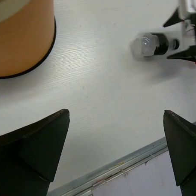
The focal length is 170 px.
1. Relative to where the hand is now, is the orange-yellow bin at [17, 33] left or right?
Left, that's it.
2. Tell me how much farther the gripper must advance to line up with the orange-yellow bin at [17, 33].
9.4 cm.
